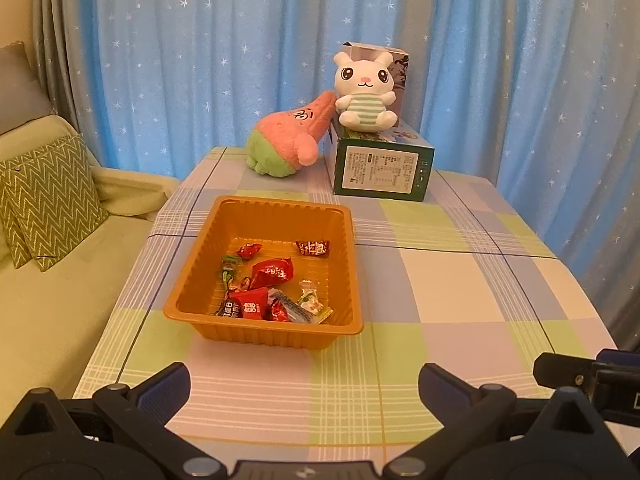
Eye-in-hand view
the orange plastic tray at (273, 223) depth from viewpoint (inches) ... 22.5
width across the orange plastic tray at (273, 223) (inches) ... 8.5
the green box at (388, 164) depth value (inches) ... 27.1
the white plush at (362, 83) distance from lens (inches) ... 24.6
